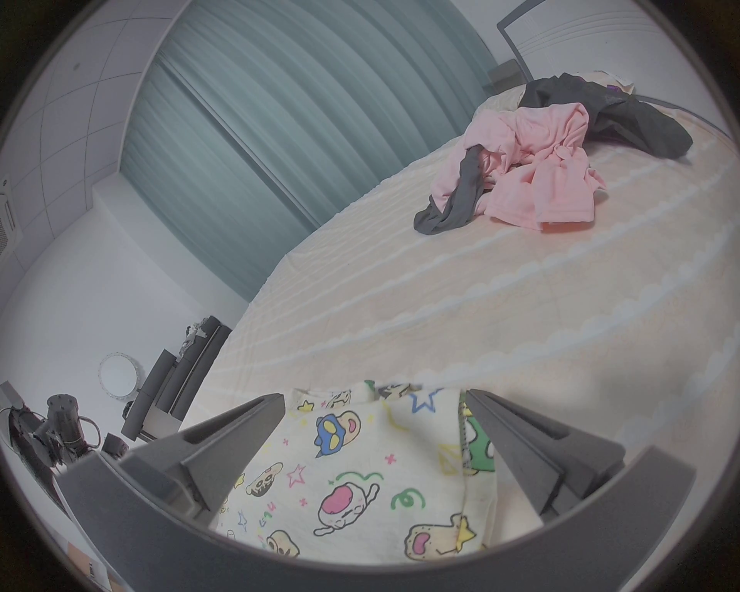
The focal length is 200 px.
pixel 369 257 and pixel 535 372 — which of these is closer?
pixel 535 372

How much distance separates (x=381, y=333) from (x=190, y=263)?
2.758 m

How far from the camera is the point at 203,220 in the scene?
1.609 metres

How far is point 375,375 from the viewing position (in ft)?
0.652

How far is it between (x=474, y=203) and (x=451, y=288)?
0.150 metres

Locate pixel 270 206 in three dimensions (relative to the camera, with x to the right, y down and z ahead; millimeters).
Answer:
(-825, -755, 1483)

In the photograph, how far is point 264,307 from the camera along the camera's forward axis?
2.485ft

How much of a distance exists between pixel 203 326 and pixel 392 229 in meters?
2.472

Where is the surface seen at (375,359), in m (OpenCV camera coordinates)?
(0.007, 0.069, 0.214)

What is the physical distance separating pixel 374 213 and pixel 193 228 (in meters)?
2.267

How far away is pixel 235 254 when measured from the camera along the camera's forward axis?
187.3 cm

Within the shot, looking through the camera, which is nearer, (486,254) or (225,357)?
(486,254)

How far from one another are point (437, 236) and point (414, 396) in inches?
9.68

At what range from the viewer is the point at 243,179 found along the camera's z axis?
4.362ft

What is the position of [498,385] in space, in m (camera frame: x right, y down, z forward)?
(0.093, 0.064, 0.121)

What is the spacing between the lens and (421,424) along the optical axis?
120 millimetres

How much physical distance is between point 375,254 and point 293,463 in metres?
0.362

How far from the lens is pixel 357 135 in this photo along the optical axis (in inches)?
42.79

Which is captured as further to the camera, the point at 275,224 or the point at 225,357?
the point at 275,224

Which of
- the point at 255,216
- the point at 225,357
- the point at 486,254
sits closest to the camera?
the point at 486,254

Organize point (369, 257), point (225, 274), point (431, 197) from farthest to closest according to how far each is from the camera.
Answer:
point (225, 274) → point (369, 257) → point (431, 197)

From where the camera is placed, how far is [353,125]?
104.2 centimetres

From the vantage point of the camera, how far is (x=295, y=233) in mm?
1640
